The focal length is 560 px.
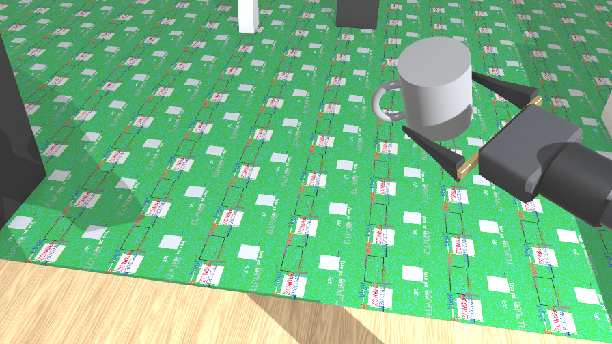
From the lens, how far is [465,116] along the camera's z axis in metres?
0.619

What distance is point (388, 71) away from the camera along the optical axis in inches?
95.75

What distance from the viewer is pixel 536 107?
0.551 m

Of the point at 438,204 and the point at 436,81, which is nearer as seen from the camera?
the point at 436,81

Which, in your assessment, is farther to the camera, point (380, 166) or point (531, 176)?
point (380, 166)

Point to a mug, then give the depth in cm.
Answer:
(432, 89), 57.2 cm

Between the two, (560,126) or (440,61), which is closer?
(560,126)

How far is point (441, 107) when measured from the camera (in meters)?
0.592

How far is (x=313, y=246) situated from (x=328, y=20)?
1.629 m

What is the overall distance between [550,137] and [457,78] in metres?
0.107

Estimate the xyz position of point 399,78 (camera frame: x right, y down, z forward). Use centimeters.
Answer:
(10.1, -10.1, 59.9)

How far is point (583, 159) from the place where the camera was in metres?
0.493

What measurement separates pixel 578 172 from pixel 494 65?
7.075ft

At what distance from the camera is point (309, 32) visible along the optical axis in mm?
2736

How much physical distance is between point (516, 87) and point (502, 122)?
5.354 ft

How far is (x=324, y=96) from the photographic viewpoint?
2.243 m

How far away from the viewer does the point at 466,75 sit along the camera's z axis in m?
0.576

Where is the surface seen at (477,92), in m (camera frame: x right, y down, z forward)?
(0.712, -0.330, 2.304)
